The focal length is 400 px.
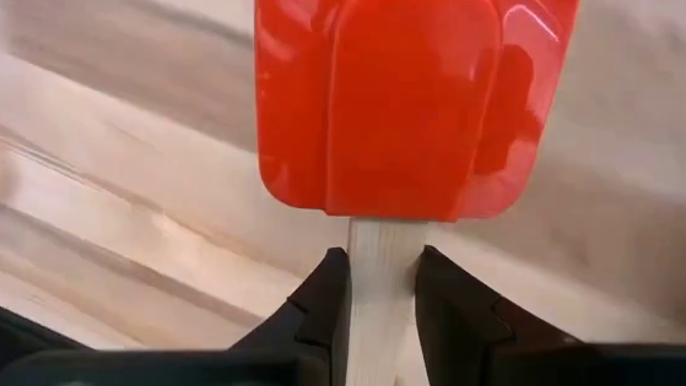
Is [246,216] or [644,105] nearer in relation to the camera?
[644,105]

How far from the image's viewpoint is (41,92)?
7.57 inches

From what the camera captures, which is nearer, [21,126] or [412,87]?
[412,87]

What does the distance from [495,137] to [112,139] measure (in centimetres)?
18.3

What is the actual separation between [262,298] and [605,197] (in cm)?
16.7

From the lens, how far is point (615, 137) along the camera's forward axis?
134mm

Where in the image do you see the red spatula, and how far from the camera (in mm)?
(414, 90), 76 mm

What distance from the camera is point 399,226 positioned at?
96mm

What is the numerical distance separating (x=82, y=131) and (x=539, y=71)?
8.10 inches

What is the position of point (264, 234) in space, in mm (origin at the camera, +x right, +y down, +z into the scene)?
(-38, 20, 195)

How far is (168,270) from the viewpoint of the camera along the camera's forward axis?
225 mm

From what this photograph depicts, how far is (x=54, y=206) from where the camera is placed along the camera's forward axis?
22.6 cm

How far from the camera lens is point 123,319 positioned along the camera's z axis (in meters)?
0.26

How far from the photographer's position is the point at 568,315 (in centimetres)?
17.0

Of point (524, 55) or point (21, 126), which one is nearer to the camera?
point (524, 55)

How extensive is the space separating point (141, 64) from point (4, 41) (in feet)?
0.24

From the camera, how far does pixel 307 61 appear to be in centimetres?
7.5

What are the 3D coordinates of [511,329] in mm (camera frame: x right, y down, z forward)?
(27, 22, 62)
